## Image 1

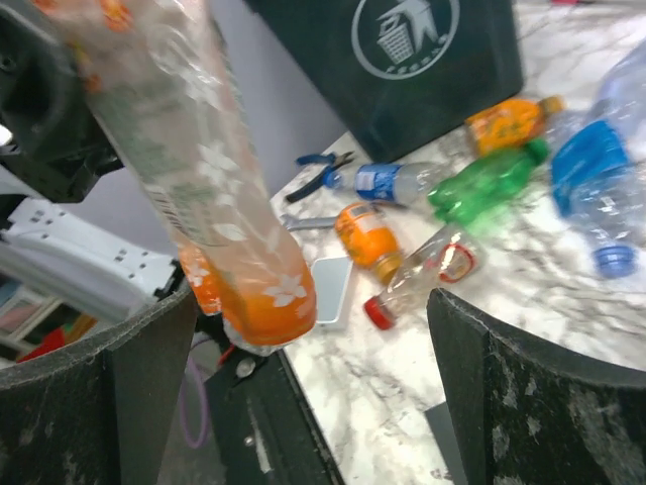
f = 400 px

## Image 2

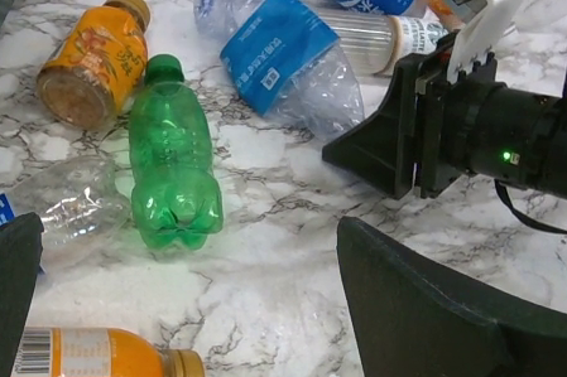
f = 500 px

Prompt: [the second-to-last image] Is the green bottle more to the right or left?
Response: right

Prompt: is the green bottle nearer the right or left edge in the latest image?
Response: left

